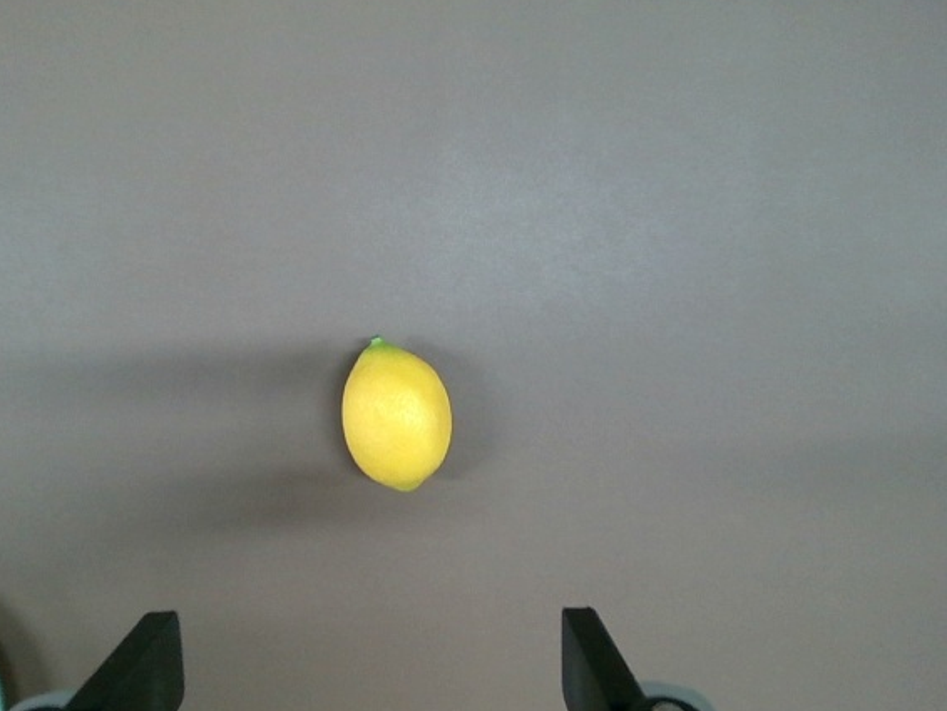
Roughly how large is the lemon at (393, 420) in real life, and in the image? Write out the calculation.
Real span ≈ 7.3 cm
Endpoints: (367, 474), (423, 362)
Apparent span = √((423 − 367)² + (474 − 362)²) = 125 px
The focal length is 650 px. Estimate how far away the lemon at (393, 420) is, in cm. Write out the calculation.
Depth = focal length × real span ÷ apparent span = 650 × 7.3 ÷ 125 = 38.0 cm
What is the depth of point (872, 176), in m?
0.390
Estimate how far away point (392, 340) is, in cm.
40.7
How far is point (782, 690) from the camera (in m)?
0.441
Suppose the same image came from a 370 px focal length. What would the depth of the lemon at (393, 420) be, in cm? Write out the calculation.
Depth = focal length × real span ÷ apparent span = 370 × 7.3 ÷ 125 = 21.6 cm
